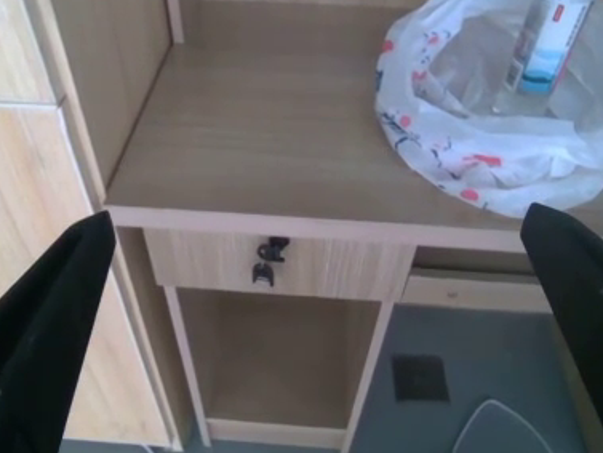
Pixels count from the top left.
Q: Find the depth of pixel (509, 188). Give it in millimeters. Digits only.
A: 522
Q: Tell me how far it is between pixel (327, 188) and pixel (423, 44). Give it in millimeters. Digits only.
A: 209
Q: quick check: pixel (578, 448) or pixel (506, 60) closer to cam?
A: pixel (506, 60)
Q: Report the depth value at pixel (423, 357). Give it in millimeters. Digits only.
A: 1140
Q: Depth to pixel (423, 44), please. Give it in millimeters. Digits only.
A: 609
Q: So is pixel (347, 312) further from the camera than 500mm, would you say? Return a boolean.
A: True
